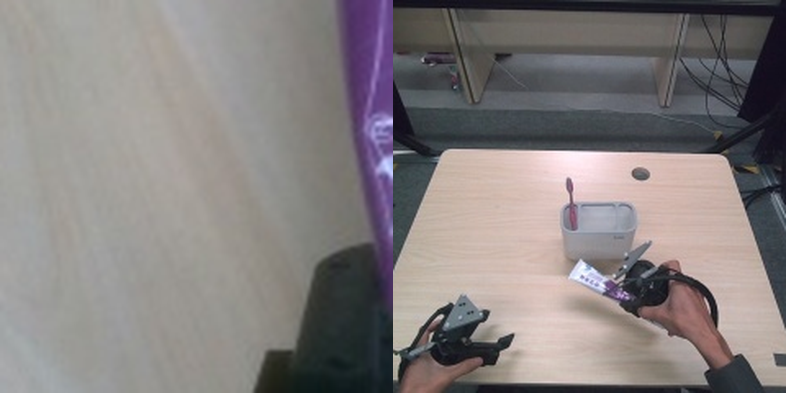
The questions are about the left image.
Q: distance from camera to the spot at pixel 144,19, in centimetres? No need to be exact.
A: Somewhere near 18 cm.
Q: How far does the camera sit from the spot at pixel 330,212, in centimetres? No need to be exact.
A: About 17 cm from the camera.
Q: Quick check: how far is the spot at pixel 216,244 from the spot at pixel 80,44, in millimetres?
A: 54 mm or so.
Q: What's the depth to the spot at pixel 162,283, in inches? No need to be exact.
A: Roughly 7 in.
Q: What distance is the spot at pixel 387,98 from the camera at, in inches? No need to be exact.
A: 3 in.
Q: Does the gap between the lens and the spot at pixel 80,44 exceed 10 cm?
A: Yes
